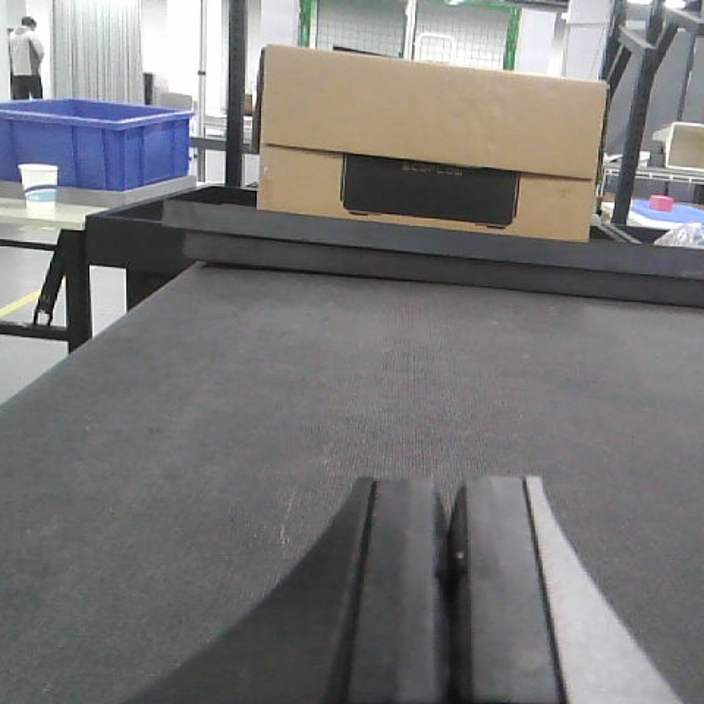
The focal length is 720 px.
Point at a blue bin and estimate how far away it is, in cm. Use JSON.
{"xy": [85, 143], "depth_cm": 148.6}
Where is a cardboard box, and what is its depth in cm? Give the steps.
Pixel: (430, 140)
Edge pixels: (256, 126), (597, 162)
Size in pixels = √((597 − 256)² + (162 − 126)²) = 343 px
Actual size ≈ 46.2 cm
Depth = focal length × actual size ÷ size in pixels = 720 × 46.2 ÷ 343 = 97.0 cm
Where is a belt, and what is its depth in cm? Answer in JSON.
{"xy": [569, 396], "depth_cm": 65.0}
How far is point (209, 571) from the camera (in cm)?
37.4
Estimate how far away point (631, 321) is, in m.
0.913
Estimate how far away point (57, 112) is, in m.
1.769
